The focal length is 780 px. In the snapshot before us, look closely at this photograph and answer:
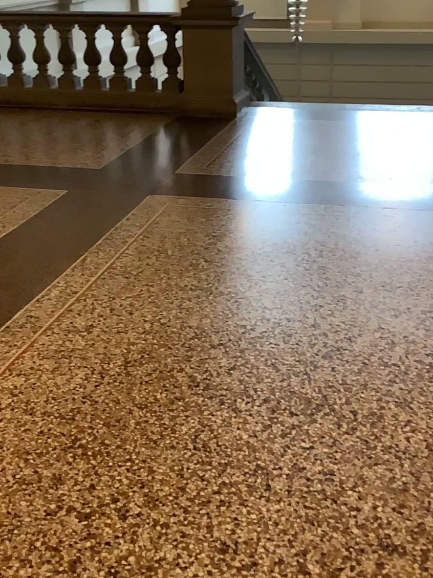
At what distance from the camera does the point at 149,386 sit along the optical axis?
285cm

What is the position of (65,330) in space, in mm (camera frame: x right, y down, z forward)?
(-625, 172, 3263)

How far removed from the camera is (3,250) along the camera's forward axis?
13.5 feet

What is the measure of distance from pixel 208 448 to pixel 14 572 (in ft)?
2.34

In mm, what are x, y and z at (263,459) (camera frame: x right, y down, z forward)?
(147, 527, 2438)

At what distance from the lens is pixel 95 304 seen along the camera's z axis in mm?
3480

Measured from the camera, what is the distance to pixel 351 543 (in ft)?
6.84

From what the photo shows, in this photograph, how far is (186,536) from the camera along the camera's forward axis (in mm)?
2131

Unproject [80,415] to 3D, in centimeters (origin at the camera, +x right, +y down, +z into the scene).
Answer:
(-46, 43, 269)

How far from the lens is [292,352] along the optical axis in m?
3.05

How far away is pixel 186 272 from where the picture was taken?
3799mm

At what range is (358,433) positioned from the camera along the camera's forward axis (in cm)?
255

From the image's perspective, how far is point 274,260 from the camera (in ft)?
12.8
